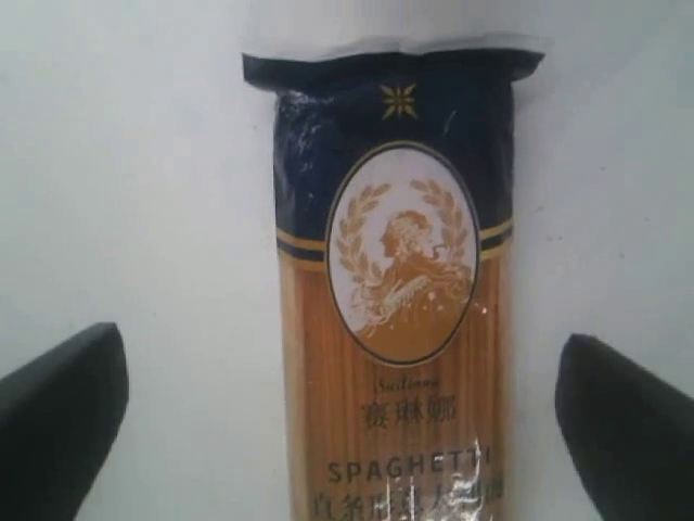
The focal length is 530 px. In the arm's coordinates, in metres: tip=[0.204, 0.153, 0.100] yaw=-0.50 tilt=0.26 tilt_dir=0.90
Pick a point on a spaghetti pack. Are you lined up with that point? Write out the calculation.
Spaghetti pack: pixel (389, 272)
Where the gripper would land: (332, 310)
Offset right in the image ~ 0.019 m
Offset up in the image ~ 0.014 m
Image right, in the arm's axes = (cos(yaw), sin(yaw)) = (cos(-0.50), sin(-0.50)) = (0.878, -0.479)
Image up, in the arm's axes = (-sin(yaw), cos(yaw)) = (0.479, 0.878)
Move = offset right * image right + offset up * image up = 0.019 * (0.878, -0.479) + 0.014 * (0.479, 0.878) = (0.023, 0.003) m
New position = tip + move = (0.204, 0.153) + (0.023, 0.003) = (0.227, 0.156) m
Length of the move = sqrt(0.023**2 + 0.003**2) = 0.023 m
Lined up (within 0.02 m)? 0.023 >= 0.02, so no
